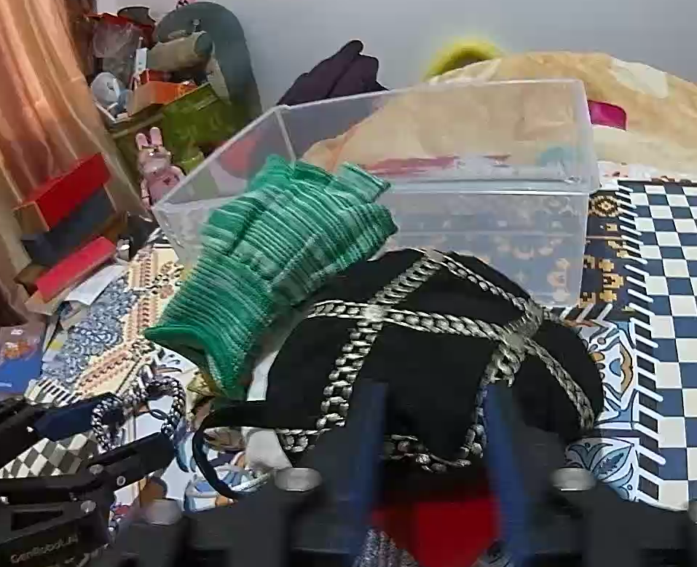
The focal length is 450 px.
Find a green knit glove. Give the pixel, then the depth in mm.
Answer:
[273,262], 176 mm

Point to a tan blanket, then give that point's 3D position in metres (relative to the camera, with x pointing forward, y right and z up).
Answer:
(625,107), at (0.630, 0.468, 0.313)

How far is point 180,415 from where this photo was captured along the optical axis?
235 millimetres

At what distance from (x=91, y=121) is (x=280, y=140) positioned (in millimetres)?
1686

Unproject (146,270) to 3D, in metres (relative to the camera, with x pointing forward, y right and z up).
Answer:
(0.386, -0.187, 0.012)

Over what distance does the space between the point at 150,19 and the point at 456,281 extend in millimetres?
2160

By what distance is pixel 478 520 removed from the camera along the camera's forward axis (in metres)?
0.116

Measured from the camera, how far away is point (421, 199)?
0.194m

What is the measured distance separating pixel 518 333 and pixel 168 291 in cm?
28.8

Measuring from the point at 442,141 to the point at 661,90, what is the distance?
0.619 m

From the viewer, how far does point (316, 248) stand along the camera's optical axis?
0.176m

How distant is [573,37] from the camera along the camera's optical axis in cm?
122.9

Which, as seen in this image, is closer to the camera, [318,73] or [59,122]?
[318,73]

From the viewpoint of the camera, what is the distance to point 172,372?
0.265 m

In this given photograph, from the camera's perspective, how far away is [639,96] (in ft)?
2.052

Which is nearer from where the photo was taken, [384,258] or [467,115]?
[384,258]

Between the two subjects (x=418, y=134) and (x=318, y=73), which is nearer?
(x=418, y=134)

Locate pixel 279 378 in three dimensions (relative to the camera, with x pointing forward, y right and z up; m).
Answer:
(0.148, -0.024, -0.032)

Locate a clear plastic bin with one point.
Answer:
(443, 180)

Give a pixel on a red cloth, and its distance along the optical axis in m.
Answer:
(443,533), 0.116 m

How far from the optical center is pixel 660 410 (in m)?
0.150
